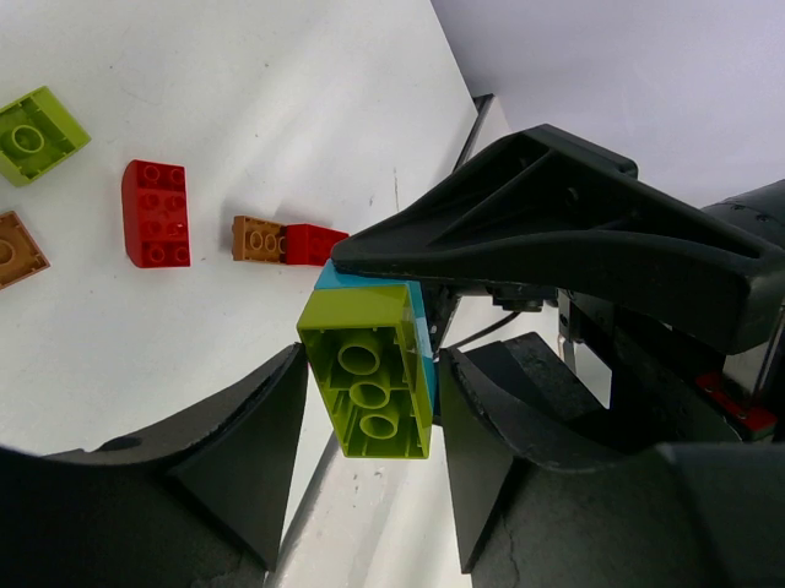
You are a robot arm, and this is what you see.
### Which way would a fan aimed from the loose lime square brick at (37,132) at the red brick at (156,212) push the air, right or left as seen by the camera?
right

### If the gripper moved right, as seen from its wrist camera, would that carry it toward the loose lime square brick at (37,132)?
no

### Does the red brick at (156,212) lie within pixel columns 0 to width / 2?
yes

